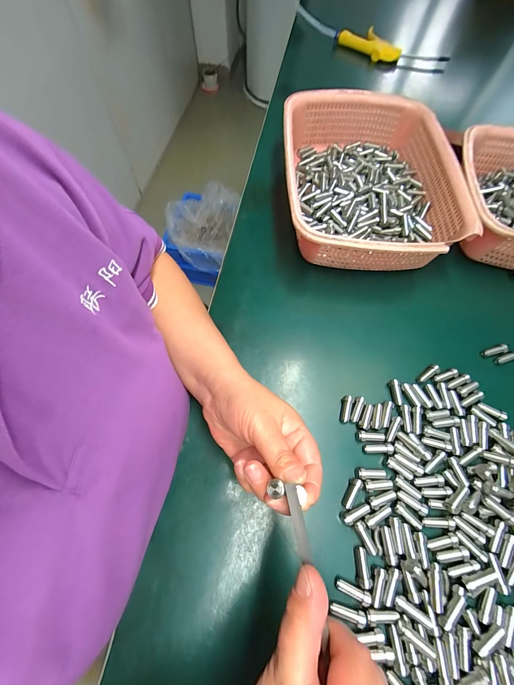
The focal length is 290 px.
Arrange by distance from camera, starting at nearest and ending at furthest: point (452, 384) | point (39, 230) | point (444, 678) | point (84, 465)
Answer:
point (39, 230) → point (84, 465) → point (444, 678) → point (452, 384)

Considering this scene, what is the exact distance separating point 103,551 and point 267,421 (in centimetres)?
13.6

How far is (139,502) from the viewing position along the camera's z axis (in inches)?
8.68

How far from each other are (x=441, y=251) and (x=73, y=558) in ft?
1.320

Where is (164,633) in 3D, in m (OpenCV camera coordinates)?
(-0.070, 0.222, 0.219)

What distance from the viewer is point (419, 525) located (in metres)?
0.252

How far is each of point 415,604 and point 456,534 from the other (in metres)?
0.066

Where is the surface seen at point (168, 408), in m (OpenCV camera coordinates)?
(-0.078, 0.059, 0.254)

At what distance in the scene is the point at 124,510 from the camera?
0.206 m

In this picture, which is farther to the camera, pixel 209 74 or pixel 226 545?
pixel 209 74

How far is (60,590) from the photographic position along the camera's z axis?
16.2 centimetres

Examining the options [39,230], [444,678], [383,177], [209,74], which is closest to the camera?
[39,230]

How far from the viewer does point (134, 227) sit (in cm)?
24.6

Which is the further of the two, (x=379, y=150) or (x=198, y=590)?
(x=379, y=150)

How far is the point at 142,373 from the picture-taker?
225mm

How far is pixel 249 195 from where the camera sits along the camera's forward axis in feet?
1.450

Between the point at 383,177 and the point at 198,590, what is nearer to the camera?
the point at 198,590

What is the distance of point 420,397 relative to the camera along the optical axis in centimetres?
29.9

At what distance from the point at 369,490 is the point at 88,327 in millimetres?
267

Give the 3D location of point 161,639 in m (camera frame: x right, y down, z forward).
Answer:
(-0.073, 0.225, 0.218)

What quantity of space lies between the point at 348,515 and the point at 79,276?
11.04 inches

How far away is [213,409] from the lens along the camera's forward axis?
24.2cm

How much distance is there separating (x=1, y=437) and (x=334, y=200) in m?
0.406
